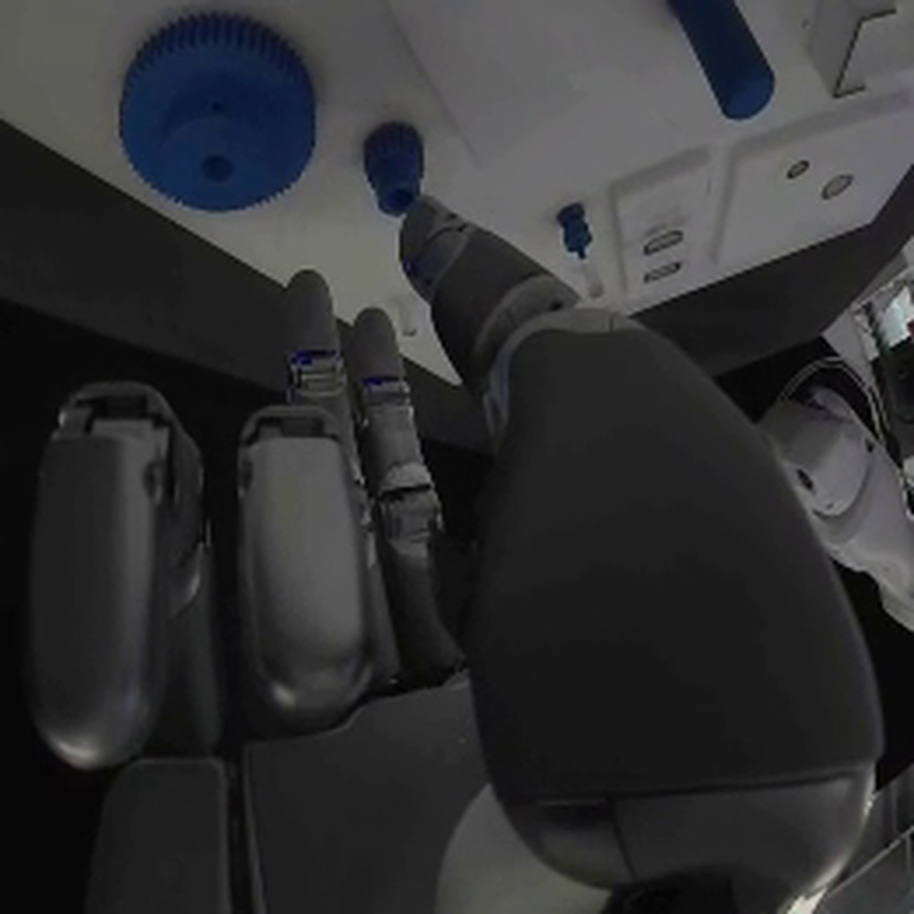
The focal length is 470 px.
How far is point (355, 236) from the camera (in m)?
0.21
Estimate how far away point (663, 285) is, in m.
0.33
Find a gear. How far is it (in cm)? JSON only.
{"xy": [211, 103], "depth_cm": 10.8}
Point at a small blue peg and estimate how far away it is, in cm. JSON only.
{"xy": [393, 159], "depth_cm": 15.7}
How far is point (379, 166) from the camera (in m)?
0.16
